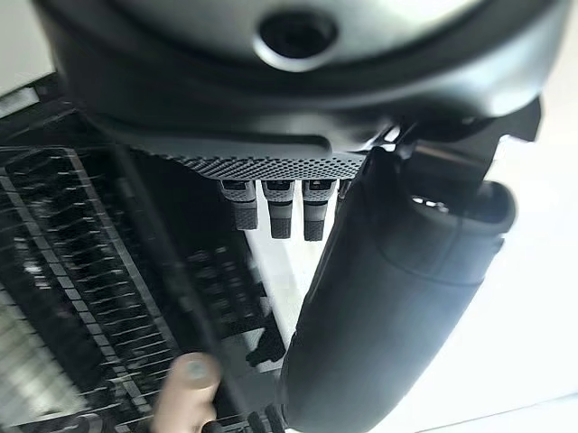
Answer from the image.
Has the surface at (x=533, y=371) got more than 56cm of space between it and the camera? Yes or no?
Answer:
Yes.
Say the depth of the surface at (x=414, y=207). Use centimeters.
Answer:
The camera is 5.4cm from the surface at (x=414, y=207).
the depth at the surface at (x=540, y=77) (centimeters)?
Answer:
It's about 4.7cm away.
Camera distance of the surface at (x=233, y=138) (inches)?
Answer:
That's 2.3in.
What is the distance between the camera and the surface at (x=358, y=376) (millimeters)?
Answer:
The depth is 74mm.
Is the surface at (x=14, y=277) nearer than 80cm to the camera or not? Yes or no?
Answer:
Yes.
